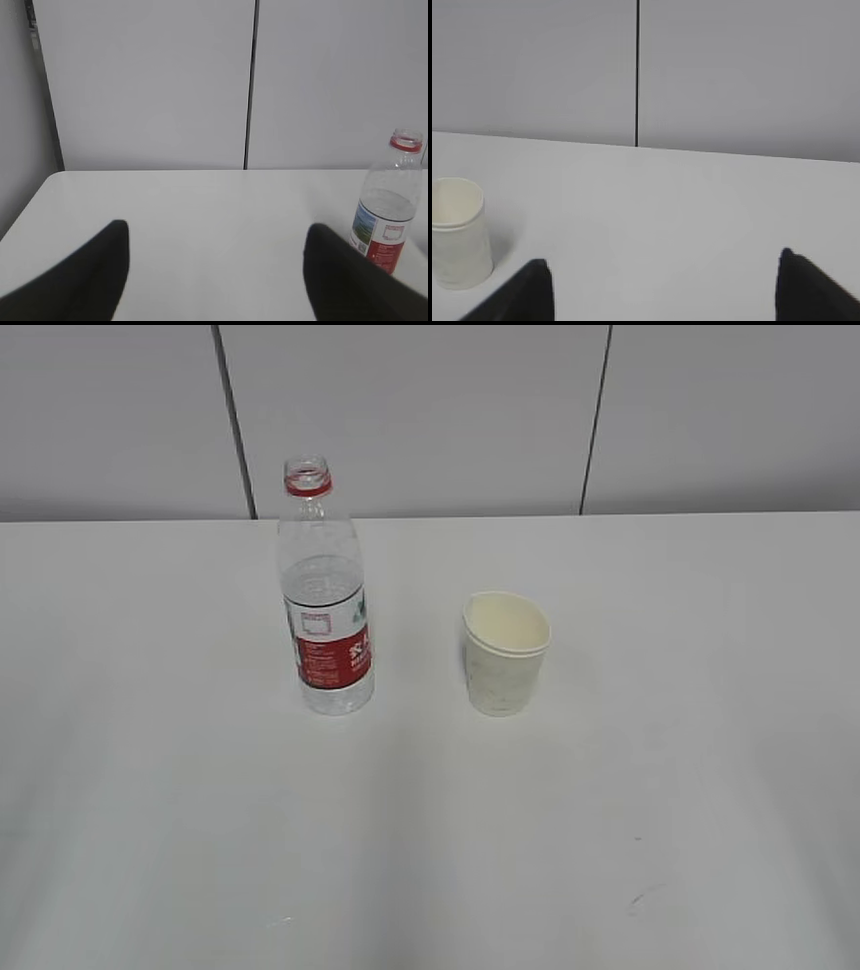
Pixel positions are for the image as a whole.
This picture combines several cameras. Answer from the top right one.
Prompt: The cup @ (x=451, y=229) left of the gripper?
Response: Yes.

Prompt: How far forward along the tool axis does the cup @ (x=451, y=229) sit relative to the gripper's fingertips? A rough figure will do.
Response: 27 centimetres.

